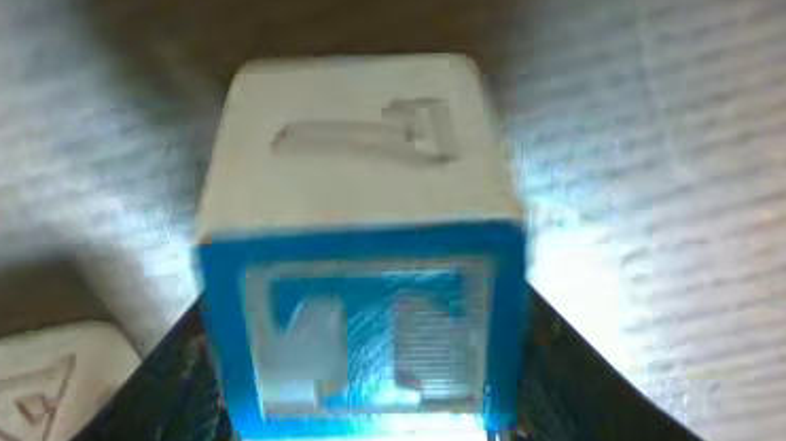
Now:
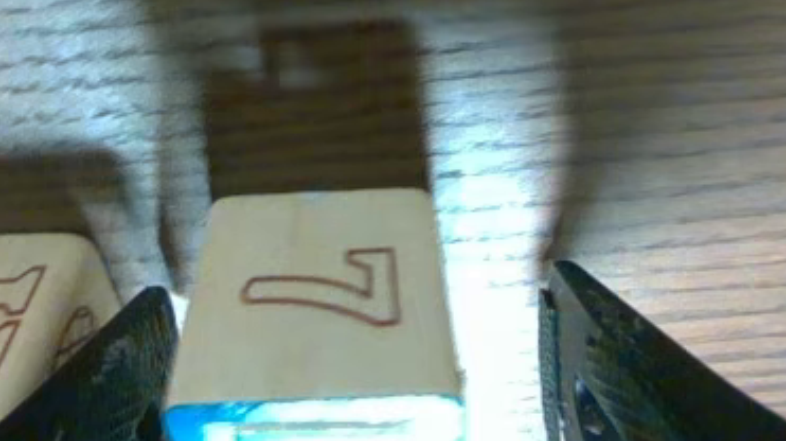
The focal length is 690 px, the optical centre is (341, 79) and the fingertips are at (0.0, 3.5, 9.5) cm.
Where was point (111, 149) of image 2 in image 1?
[119, 243]
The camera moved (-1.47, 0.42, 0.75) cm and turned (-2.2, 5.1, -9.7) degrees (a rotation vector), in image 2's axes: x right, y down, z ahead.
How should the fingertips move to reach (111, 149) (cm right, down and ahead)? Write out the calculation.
Same point in image 1: (119, 243)
Lens distortion: small
Corrected for the turn = (119, 243) rotated by (2.2, -5.1, 9.7) degrees = (28, 175)
Shift in x = 28 − 111 = -83 px
Pixels from centre = 28 − 341 = -313 px
Depth = (focal length × move right − pixels from centre × move ahead) / shift = (690 × (-1.47) − (-313) × 0.75) / (-83) = (-1014.3 − (-234.75)) / (-83) = -779.55 / (-83) = 9.4 cm
Right of the camera = (x − centre x) × depth / focal length = (111 − 341) × 9.4 / 690 = -3.1 cm
Down from the camera = (y − centre y) × depth / focal length = (149 − 79) × 9.4 / 690 = 1.0 cm
From the fingertips = (right, down, depth) − fingertips = (-3.1, 1.0, 9.4) − (0.0, 3.5, 9.5) = (-3.1, -2.5, -0.1) cm
Between the fingers? no
